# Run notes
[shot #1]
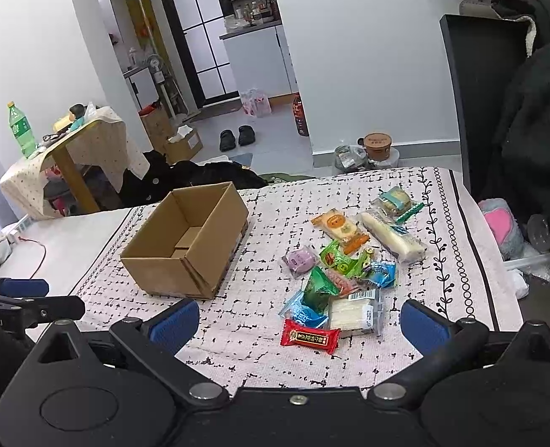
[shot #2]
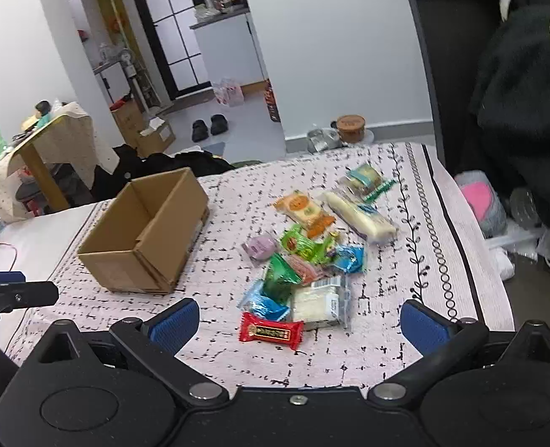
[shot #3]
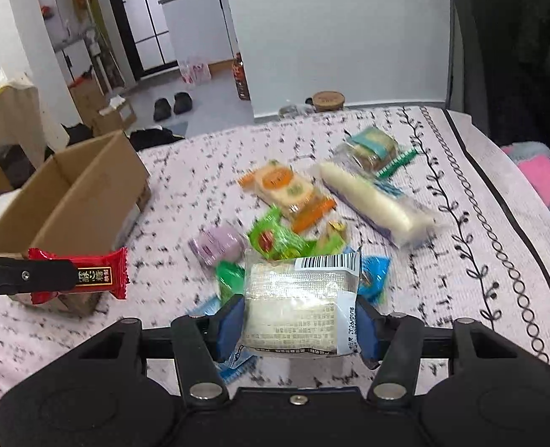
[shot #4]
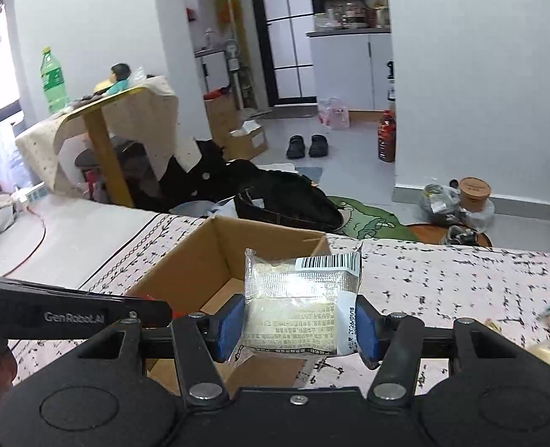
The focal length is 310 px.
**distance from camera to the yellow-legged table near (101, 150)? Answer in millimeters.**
That's 957mm.

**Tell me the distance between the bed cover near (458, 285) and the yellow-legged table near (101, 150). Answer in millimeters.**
It's about 1091mm.

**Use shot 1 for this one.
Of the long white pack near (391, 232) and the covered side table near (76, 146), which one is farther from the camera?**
The covered side table is further away.

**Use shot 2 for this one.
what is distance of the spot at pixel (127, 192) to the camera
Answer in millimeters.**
I'd estimate 568mm.

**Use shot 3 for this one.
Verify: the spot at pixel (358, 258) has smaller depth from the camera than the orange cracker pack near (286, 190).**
yes

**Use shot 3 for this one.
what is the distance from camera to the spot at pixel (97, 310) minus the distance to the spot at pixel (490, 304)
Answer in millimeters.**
About 98mm further away.

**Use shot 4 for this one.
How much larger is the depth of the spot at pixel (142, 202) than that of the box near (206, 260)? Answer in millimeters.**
The gap is 1161mm.

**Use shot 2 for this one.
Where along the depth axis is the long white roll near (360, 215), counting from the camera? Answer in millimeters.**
Approximately 401mm.

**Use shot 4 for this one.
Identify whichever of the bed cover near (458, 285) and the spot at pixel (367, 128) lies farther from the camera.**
The spot at pixel (367, 128) is farther.

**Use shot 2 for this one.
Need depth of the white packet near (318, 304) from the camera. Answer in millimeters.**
Looks like 343mm.

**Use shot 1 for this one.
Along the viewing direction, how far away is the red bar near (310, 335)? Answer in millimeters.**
The depth is 364mm.

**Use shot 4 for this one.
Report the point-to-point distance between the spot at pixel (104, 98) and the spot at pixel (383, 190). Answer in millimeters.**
Roughly 1242mm in a straight line.

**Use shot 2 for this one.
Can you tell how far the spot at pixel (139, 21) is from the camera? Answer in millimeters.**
About 2607mm.

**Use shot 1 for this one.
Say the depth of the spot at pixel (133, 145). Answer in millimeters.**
1261mm, roughly.

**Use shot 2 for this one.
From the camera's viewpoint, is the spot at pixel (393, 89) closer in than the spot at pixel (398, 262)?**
no

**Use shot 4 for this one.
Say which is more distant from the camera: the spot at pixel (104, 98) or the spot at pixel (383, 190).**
The spot at pixel (383, 190) is farther.

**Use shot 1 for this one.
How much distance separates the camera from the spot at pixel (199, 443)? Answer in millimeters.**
About 42mm.

